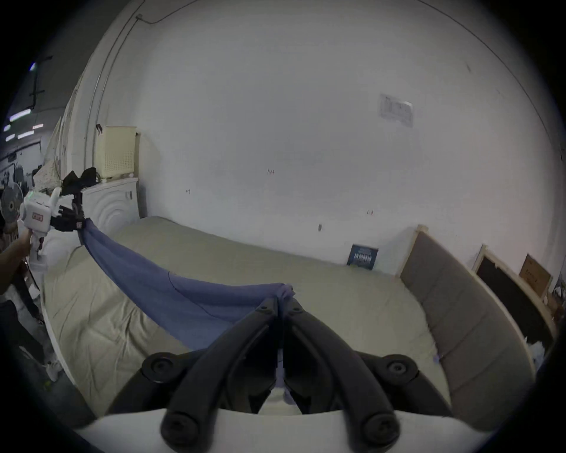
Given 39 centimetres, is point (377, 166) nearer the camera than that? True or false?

false

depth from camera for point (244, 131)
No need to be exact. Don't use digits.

eighty-nine centimetres

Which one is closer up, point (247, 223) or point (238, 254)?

point (238, 254)

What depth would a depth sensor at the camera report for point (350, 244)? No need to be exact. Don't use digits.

ninety-seven centimetres

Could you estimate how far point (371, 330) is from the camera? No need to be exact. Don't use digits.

forty-eight centimetres

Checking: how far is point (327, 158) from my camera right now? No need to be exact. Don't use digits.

eighty-five centimetres

